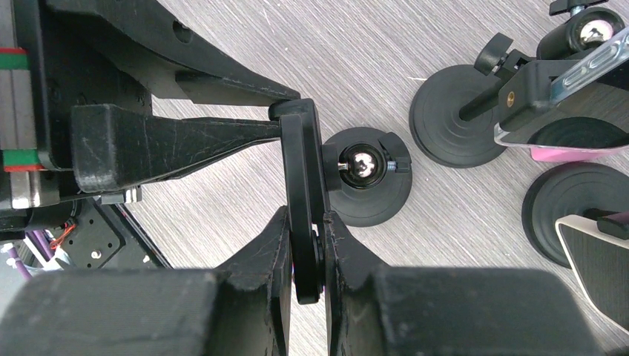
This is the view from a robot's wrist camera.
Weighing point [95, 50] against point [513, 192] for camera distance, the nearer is point [95, 50].
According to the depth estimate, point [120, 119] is 0.089 m from the camera.
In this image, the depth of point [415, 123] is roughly 0.347 m.
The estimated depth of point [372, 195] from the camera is 0.357 m.
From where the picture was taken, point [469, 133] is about 0.336 m away.
